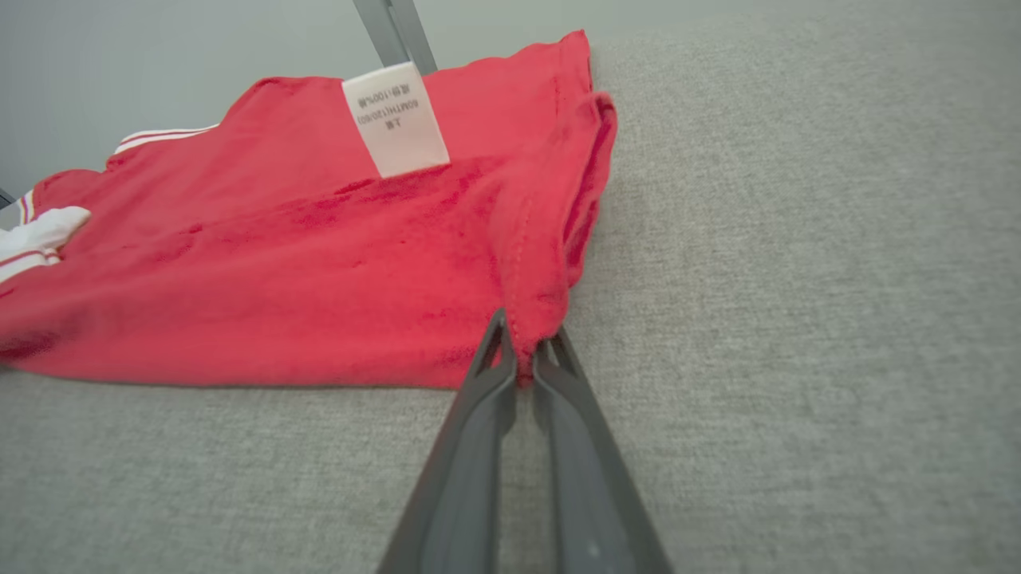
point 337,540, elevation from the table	0 mm.
